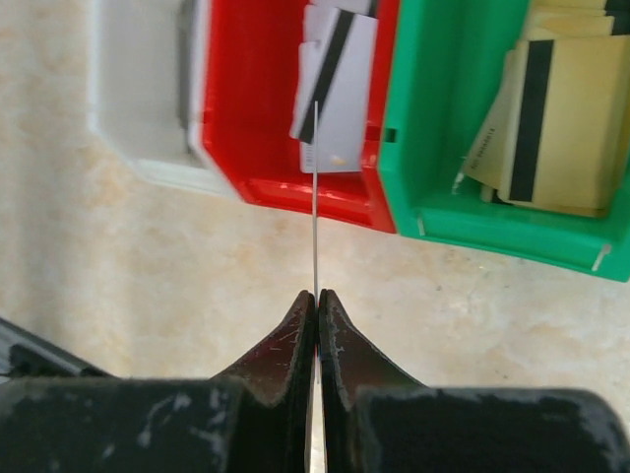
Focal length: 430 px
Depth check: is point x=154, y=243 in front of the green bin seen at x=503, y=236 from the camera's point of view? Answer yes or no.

No.

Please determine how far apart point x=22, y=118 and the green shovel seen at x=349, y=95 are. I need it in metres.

No green shovel visible.

